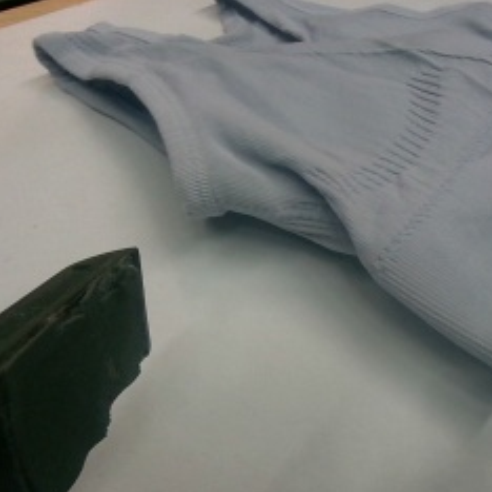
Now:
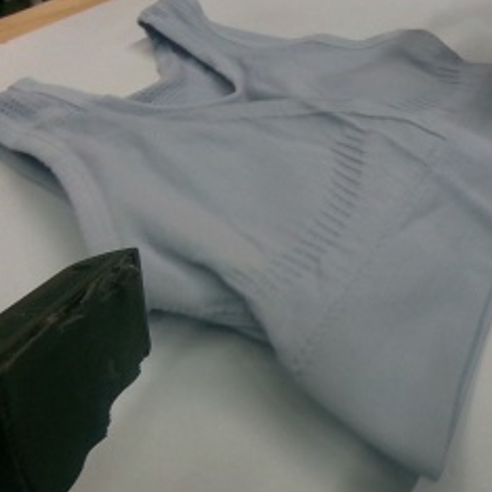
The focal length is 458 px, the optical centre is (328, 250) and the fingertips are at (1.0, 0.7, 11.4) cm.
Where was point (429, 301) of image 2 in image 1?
out of view
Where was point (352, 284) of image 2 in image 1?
[435, 196]
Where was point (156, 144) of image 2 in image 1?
[233, 68]
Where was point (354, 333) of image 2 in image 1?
[439, 238]
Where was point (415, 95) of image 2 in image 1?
[485, 53]
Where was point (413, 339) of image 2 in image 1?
out of view
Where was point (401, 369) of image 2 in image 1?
[488, 278]
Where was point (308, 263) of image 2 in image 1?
[388, 176]
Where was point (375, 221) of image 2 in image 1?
[454, 147]
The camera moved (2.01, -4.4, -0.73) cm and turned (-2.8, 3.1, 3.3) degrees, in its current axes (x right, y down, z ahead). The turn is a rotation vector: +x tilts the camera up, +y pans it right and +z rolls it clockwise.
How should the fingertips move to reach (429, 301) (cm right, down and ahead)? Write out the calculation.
Match in image 1: out of view, so can't triangulate
Estimated depth ~ 19.1 cm
Right of the camera = (x - centre x) * depth / focal length = (429 - 328) * 19.1 / 458 = 4.2 cm
Down from the camera = (y - centre y) * depth / focal length = (301 - 250) * 19.1 / 458 = 2.1 cm
From the fingertips = (right, down, depth) - fingertips = (4.2, 2.1, 19.1) - (1.0, 0.7, 11.4) = (3.2, 1.4, 7.7) cm
Between the fingers? no
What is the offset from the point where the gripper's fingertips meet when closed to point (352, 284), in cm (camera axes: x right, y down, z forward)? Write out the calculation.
Match in image 1: (435, 196)
Lens distortion: small
With the camera's turn undone = (435, 196) rotated by (2.8, -3.1, -3.3) degrees = (406, 169)
Disparity in y = 169 - 284 = -115 px
Pixels from centre = 169 - 250 = -81 px
Depth = (focal length * move down - pixels from centre * move ahead) / disparity = (458 * (-4.4) - (-81) * (-0.73)) / (-115) = (-2015.2 - 59.13) / (-115) = -2074.33 / (-115) = 18.0 cm
Right of the camera = (x - centre x) * depth / focal length = (352 - 328) * 18.0 / 458 = 0.9 cm
Down from the camera = (y - centre y) * depth / focal length = (284 - 250) * 18.0 / 458 = 1.3 cm
From the fingertips = (right, down, depth) - fingertips = (0.9, 1.3, 18.0) - (1.0, 0.7, 11.4) = (-0.1, 0.6, 6.6) cm
Between the fingers? no
